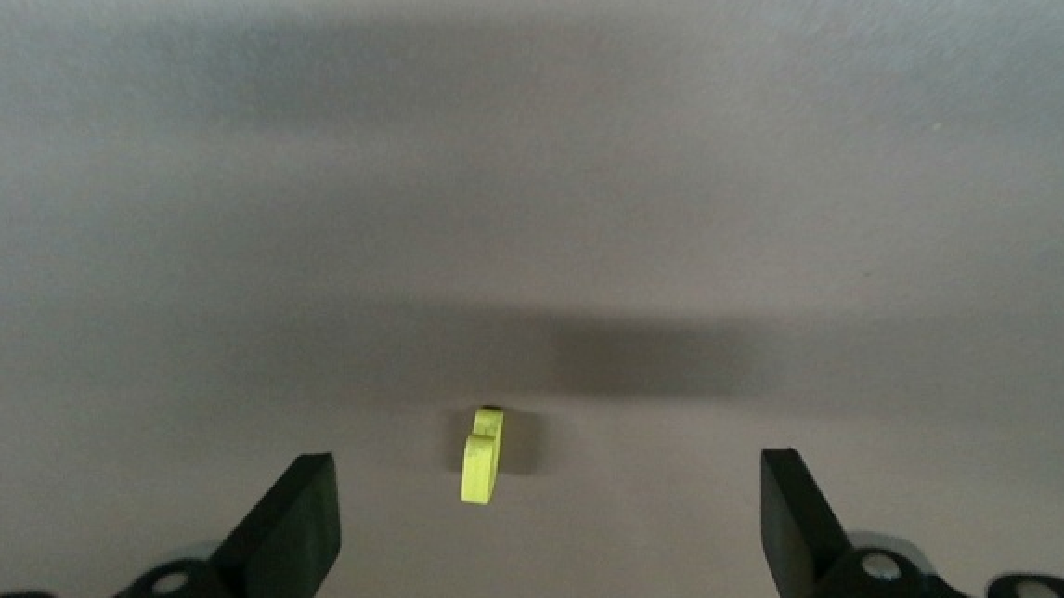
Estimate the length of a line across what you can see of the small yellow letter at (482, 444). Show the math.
Actual size ≈ 2.8 cm
Endpoints: (474, 504), (488, 407)
Apparent size = √((488 - 474)² + (504 - 407)²) = 98 px
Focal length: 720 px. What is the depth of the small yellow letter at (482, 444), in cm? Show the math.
Depth = focal length × actual size / apparent size = 720 × 2.8 / 98 = 20.6 cm
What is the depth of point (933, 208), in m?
0.21
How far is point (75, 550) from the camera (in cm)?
24.7
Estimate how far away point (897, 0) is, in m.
0.19
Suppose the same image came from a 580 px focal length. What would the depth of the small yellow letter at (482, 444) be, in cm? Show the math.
Depth = focal length × actual size / apparent size = 580 × 2.8 / 98 = 16.6 cm
